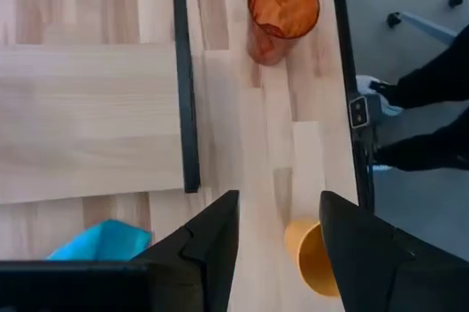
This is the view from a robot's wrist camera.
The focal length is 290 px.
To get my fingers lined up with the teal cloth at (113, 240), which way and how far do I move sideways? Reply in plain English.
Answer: 20.5 cm to the left, more or less.
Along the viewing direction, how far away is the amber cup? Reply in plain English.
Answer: 41.9 cm or so.
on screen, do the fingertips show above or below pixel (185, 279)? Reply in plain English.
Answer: The fingertips appear above pixel (185, 279) in the image.
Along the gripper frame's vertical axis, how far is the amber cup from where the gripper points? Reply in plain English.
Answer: Go 10.9 cm up.
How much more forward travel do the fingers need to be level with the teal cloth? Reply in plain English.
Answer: That'd be 22.2 cm.
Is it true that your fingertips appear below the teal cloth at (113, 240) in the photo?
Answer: No.
